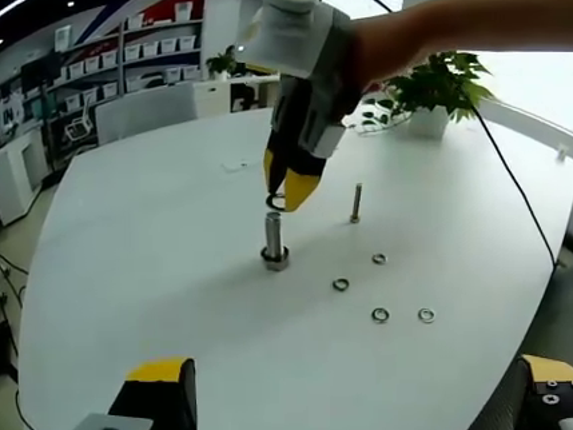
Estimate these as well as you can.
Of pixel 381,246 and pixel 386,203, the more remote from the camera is pixel 386,203.
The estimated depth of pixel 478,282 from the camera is 29 centimeters.
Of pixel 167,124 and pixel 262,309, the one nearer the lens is pixel 262,309.
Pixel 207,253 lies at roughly 35 centimeters from the camera.
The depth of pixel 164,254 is 35 centimeters.
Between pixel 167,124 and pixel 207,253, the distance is 94 centimeters.
